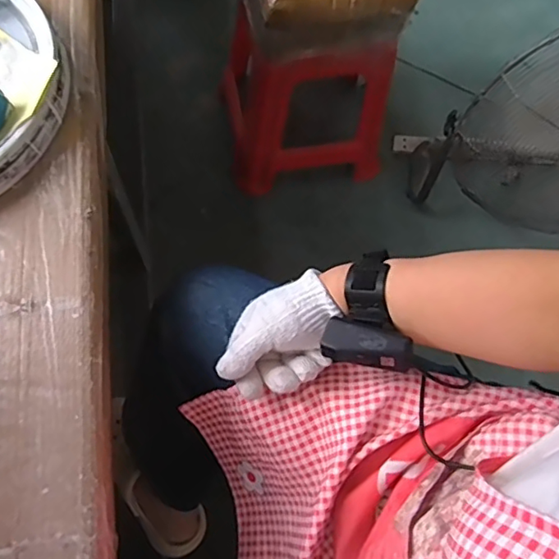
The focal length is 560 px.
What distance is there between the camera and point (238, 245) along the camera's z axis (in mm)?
1356

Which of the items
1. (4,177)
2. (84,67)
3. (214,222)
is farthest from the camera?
(214,222)

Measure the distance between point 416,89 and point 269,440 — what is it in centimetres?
127.9

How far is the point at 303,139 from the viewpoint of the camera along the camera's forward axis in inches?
57.70

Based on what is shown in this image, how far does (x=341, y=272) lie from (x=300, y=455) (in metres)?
0.179

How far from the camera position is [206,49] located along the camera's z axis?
1528mm

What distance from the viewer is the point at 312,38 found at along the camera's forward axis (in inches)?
37.52

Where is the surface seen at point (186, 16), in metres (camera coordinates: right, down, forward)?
(-0.267, -0.755, 1.541)

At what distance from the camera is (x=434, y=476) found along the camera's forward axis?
0.457 metres

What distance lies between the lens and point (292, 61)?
1.002 meters

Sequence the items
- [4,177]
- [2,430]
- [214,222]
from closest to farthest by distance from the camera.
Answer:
[2,430] → [4,177] → [214,222]

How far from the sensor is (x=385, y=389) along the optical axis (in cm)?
50.3

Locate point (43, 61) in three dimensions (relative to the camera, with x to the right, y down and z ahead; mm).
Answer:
(-225, -208, 507)

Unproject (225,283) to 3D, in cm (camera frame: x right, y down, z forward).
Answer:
(-5.8, 0.3, 58.4)

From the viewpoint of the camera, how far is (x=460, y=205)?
1.367 metres

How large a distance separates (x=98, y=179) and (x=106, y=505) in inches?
11.30

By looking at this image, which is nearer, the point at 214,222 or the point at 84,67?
the point at 84,67

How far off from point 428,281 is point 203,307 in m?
0.234

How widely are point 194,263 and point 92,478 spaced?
913mm

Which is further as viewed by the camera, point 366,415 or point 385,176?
point 385,176

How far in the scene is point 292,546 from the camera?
1.829 ft

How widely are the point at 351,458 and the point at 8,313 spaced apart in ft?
1.039
